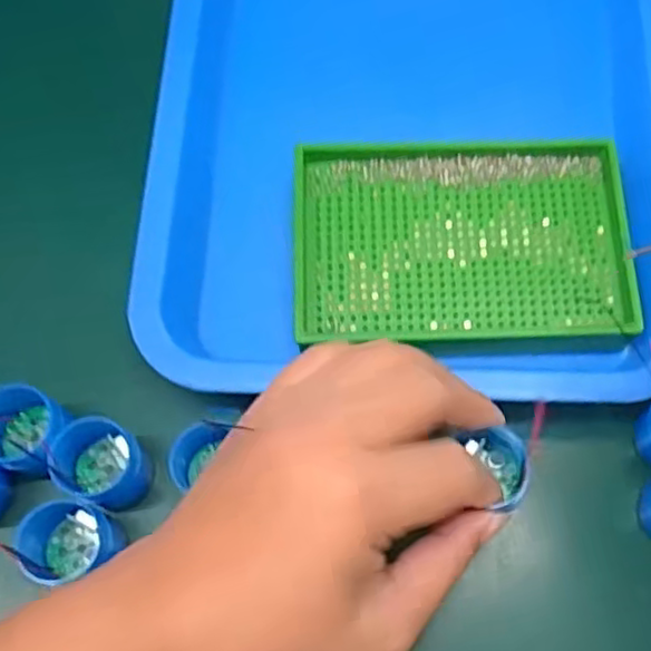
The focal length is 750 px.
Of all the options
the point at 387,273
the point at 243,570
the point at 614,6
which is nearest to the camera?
the point at 243,570

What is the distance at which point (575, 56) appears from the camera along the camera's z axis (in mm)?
376

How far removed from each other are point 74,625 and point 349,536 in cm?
8.2

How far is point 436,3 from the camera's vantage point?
1.306 ft

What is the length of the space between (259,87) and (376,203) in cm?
9.8

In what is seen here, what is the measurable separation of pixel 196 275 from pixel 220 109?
89mm

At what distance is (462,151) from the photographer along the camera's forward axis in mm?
330

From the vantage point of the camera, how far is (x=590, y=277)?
306 mm

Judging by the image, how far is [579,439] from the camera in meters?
0.309

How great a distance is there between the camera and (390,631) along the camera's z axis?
213 mm

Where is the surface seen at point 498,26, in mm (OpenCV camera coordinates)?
(90, -153, 393)

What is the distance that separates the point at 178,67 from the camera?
1.138 feet

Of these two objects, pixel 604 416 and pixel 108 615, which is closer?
pixel 108 615

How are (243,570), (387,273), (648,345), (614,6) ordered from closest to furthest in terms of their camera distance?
1. (243,570)
2. (648,345)
3. (387,273)
4. (614,6)

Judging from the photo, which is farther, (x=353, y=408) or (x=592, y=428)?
(x=592, y=428)

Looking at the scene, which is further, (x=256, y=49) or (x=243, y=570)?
(x=256, y=49)

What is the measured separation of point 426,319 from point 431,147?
80 millimetres

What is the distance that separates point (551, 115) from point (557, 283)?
0.116 metres

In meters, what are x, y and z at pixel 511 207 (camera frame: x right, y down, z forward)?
(0.080, -0.050, 0.321)

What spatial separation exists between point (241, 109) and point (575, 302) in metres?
0.184

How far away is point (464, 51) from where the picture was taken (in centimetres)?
39.6

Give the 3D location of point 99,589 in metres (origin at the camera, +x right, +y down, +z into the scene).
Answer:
(-0.064, 0.076, 0.219)

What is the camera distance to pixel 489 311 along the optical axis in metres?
0.303
